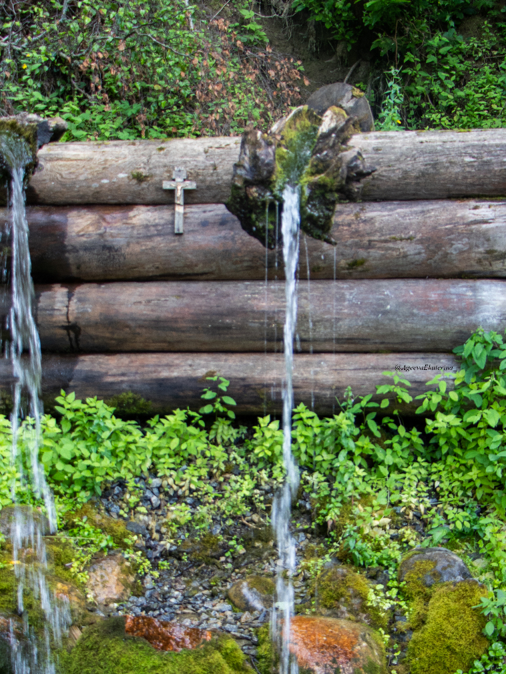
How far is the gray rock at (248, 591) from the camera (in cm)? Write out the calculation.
Edges: (227, 593), (274, 593)
Actual size ~ 31.4 cm
Size in the image = 274 - 227 = 47 px
Focal length ~ 740 px
Distance = focal length * actual size / size in the image = 740 * 31.4 / 47 = 494.4 cm
